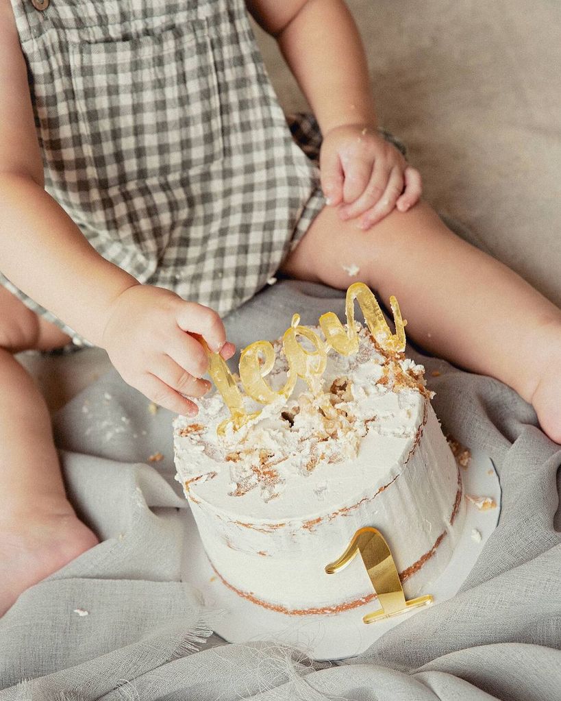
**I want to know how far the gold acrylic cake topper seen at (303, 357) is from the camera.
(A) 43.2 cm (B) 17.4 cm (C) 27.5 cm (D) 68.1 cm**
D

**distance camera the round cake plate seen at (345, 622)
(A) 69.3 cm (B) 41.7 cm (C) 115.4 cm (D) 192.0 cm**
A

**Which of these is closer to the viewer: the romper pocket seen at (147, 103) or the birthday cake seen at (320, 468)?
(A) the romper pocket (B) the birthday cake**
B

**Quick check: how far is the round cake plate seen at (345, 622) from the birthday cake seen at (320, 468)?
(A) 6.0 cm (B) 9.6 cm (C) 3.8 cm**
B

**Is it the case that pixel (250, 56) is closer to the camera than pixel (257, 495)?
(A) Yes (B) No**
B

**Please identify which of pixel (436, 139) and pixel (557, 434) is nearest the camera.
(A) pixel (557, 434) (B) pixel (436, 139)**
A

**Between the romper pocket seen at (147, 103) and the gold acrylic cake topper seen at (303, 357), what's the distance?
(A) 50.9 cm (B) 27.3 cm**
B

